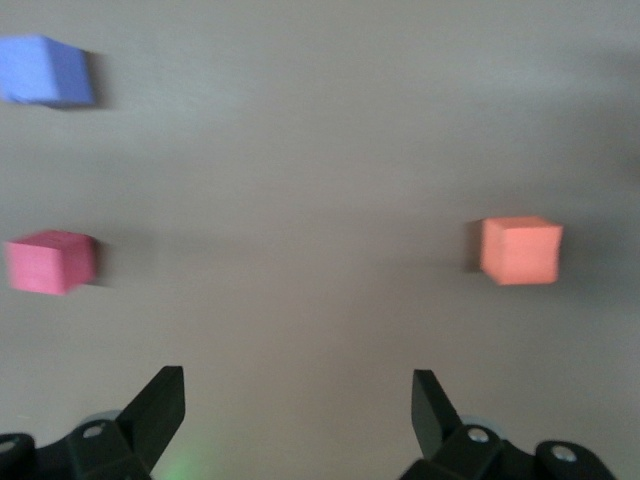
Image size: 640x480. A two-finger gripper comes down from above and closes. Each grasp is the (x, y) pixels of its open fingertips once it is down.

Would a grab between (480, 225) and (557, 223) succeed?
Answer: Yes

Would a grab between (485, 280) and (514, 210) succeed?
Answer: Yes

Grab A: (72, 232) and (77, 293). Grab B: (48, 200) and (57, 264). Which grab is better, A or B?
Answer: A

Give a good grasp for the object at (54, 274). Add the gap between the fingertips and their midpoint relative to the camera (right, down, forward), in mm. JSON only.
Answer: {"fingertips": [[63, 229], [73, 295]], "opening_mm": 86, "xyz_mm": [-316, 23, 478]}

